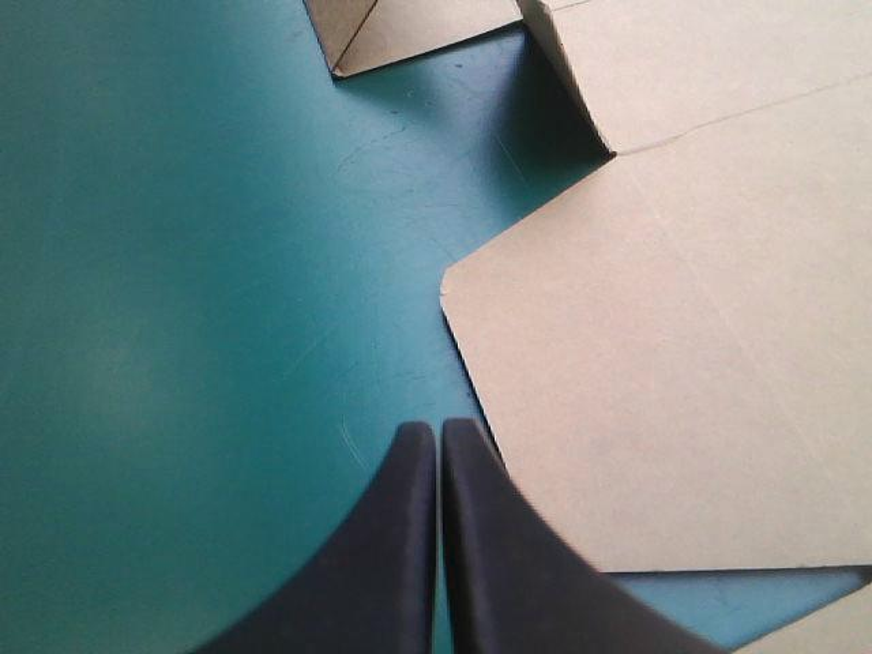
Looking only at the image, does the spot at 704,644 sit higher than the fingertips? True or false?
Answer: False.
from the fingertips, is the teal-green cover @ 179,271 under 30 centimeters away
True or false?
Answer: True.
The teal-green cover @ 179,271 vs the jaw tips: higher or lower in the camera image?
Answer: Higher.
